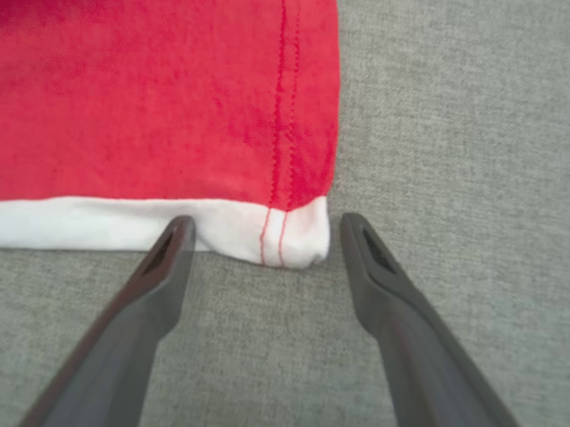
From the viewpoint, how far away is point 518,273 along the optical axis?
0.356ft

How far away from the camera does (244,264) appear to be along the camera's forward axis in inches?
4.02

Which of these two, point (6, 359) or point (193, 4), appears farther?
point (193, 4)

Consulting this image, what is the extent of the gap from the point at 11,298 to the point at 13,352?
14 millimetres

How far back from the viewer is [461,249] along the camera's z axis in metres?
0.108

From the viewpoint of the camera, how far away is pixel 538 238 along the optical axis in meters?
0.111

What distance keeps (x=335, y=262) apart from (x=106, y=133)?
0.075 metres

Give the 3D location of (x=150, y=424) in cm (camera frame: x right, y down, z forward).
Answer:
(-3.5, 5.5, 9.5)

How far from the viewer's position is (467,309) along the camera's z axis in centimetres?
10.5

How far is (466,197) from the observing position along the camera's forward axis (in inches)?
4.40

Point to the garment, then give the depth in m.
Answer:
(74, 78), 0.104 m

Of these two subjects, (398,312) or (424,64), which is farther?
(424,64)

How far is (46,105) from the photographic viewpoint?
0.102 m

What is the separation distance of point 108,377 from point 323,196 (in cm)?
6.6

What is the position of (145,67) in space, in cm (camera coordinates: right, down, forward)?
(-4.3, -4.5, 10.7)

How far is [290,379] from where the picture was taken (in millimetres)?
99
